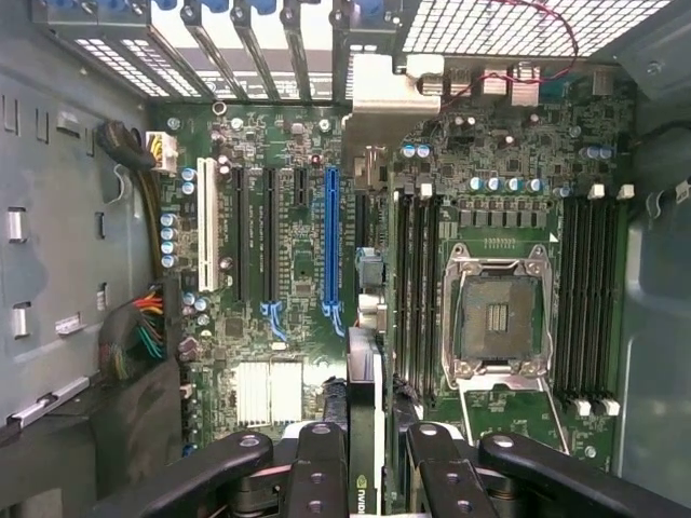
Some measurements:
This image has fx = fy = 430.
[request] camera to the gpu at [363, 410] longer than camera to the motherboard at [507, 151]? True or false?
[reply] false
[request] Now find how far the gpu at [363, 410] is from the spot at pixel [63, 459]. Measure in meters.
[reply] 0.129 m
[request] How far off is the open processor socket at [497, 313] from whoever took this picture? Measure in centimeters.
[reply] 29.5 cm
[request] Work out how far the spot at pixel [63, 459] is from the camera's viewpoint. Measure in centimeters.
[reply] 16.8 cm
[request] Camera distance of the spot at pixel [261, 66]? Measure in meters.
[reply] 0.218 m
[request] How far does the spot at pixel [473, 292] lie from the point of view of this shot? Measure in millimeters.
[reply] 293 mm
